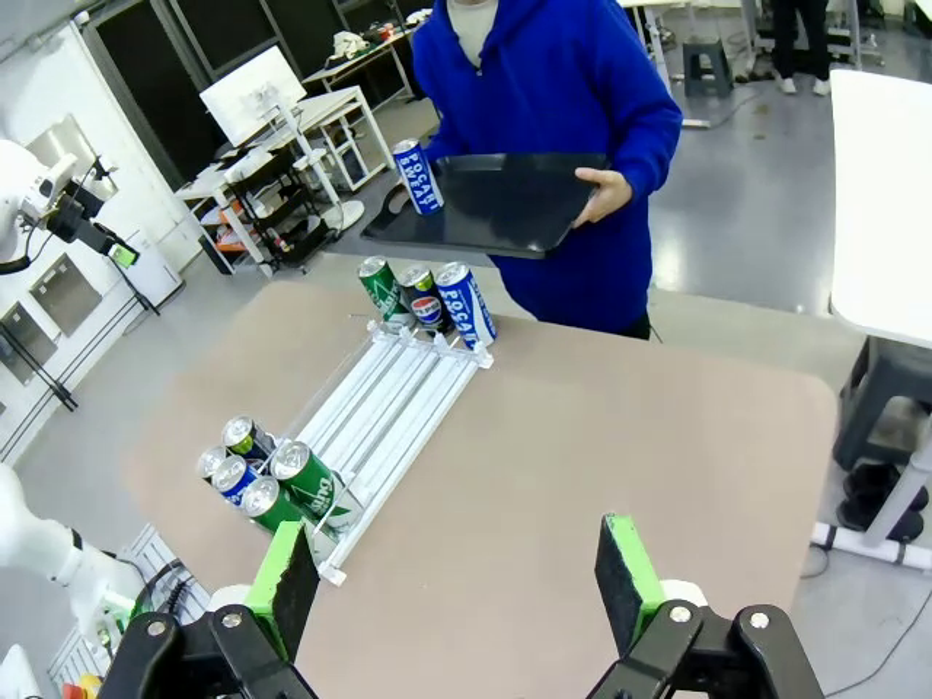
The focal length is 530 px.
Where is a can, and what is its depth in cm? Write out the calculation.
Position in the image: (457, 284)
Edges: (447, 264), (481, 341)
Size in pixels = √((481 - 447)² + (341 - 264)²) = 84 px
Real size ≈ 12.3 cm
Depth = focal length × real size / size in pixels = 530 × 12.3 / 84 = 77.6 cm
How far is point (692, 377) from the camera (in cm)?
62.9
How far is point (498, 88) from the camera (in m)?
0.73
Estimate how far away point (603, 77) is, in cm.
67.8
